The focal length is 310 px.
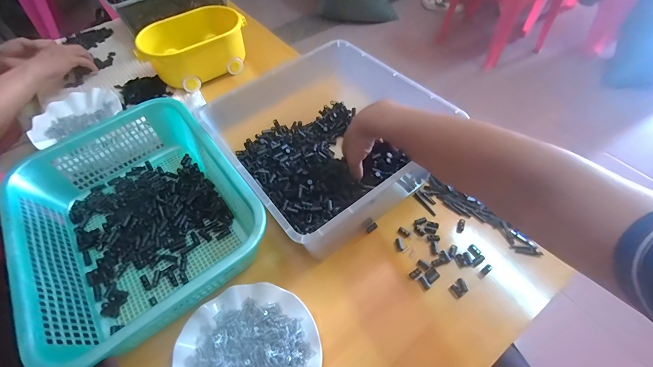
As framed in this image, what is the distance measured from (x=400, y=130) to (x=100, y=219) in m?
0.53

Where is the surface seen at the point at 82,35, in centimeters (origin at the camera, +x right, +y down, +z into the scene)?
(-73.9, -44.6, 94.0)

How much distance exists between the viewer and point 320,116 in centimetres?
63.6

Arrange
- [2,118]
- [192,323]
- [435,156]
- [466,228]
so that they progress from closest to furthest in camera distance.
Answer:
[435,156]
[192,323]
[466,228]
[2,118]

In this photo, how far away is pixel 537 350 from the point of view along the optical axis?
0.50 m

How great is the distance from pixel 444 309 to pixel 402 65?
189.8cm

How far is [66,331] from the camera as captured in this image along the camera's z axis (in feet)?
1.27

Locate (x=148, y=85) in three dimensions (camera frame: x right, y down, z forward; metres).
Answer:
(-0.426, -0.234, 0.742)

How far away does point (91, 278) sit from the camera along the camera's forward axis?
1.559ft

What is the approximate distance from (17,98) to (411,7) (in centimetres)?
184.6

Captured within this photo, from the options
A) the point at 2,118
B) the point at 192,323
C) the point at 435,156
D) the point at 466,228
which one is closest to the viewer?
the point at 435,156

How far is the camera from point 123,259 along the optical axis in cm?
49.0

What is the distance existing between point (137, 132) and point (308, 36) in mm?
1391

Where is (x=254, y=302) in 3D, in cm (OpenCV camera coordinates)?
(-9.9, 16.5, 42.9)

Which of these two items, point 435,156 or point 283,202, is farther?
point 283,202

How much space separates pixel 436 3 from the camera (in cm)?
176.5

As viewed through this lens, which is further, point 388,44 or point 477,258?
point 388,44

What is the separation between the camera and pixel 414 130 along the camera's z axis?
34.7cm

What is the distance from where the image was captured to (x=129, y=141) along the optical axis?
675 mm

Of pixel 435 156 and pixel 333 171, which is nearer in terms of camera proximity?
pixel 435 156

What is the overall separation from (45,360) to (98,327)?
9.6cm

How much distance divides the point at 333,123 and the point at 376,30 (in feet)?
4.97

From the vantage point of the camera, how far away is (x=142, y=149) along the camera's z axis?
2.257 ft
